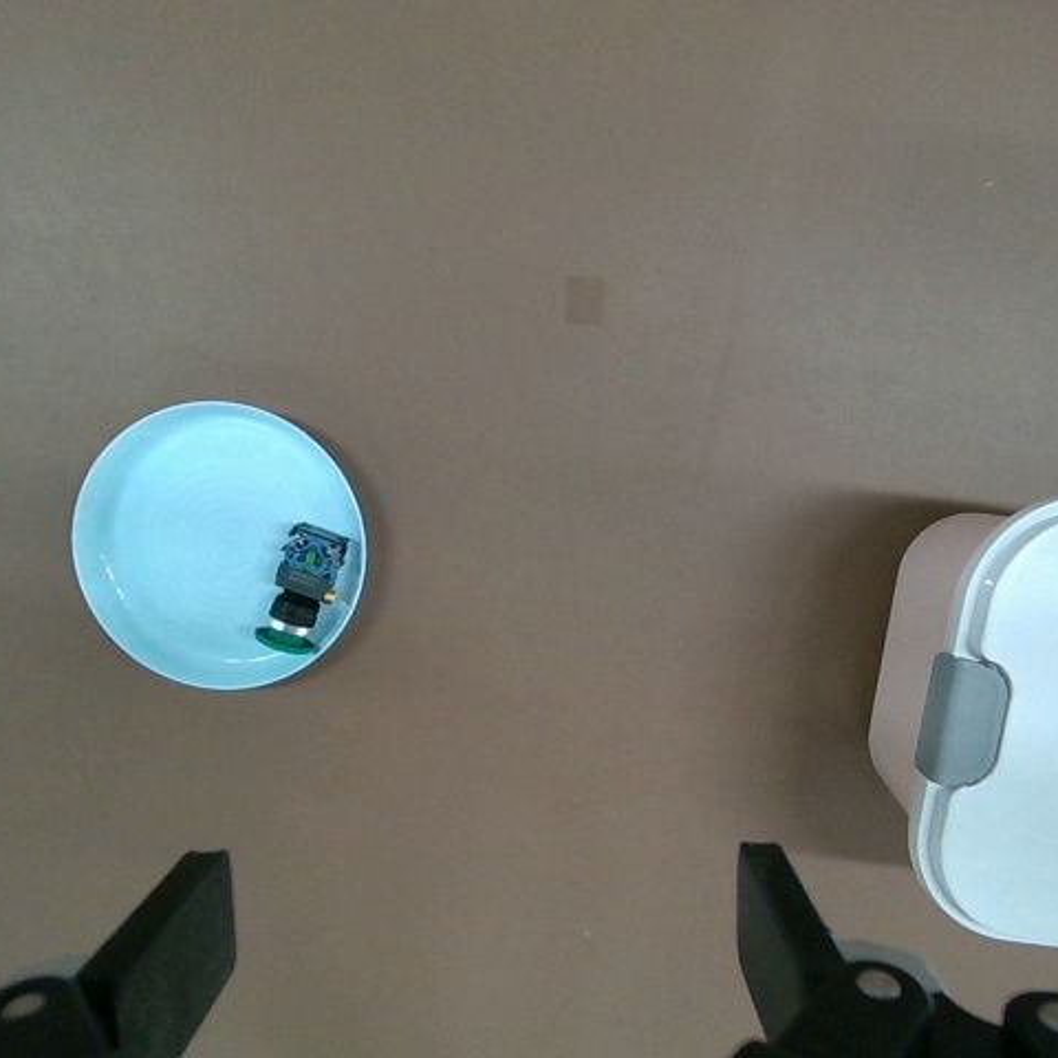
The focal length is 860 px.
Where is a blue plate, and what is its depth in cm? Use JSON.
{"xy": [192, 501], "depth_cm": 54.9}
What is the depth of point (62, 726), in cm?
57.1
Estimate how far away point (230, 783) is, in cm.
57.9
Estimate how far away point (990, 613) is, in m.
0.41
